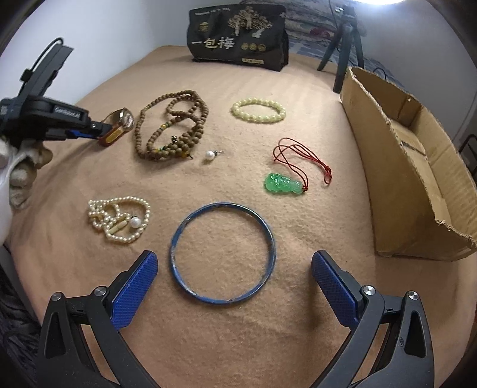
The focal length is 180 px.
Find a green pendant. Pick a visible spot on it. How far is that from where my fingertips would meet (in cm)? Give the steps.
Where the fingertips would meet: pixel (236, 249), depth: about 12.9 cm
Green pendant: pixel (275, 182), depth: about 14.3 cm
Ahead = object depth - fingertip depth = 14.3 - 12.9 = 1.4 cm
Right of the fingertips: about 3.2 cm
Down from the fingertips: about -4.9 cm
Straight-line distance = sqrt(ahead^2 + right^2 + down^2) = sqrt(1.4^2 + 3.2^2 + (-4.9)^2) = 6.0 cm
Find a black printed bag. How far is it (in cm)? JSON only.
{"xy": [262, 45], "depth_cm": 26.2}
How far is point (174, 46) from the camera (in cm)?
46.2
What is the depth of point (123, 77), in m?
0.35
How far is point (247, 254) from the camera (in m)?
0.12
